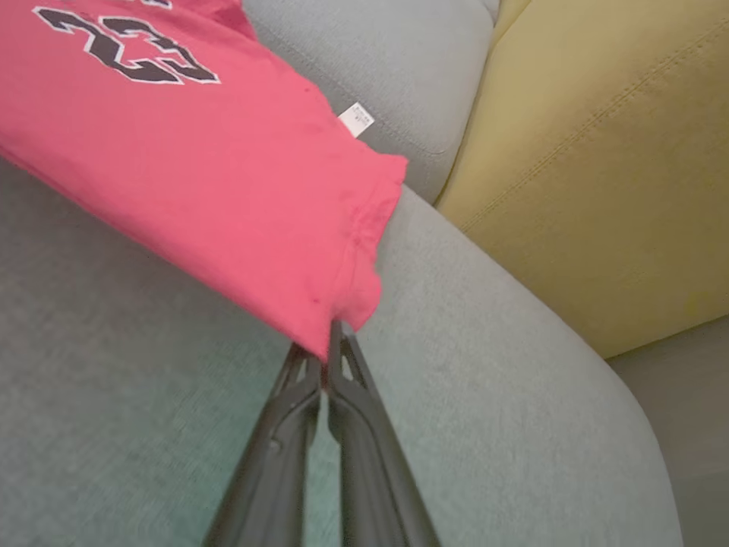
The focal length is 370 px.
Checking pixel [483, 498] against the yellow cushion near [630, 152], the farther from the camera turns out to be the yellow cushion near [630, 152].
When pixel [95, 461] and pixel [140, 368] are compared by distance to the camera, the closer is pixel [95, 461].
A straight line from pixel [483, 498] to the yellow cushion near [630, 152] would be 13.7 in long.
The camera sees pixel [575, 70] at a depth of 18.2 in.
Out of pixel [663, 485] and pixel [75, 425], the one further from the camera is pixel [663, 485].
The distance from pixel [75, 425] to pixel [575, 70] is 22.0 in.
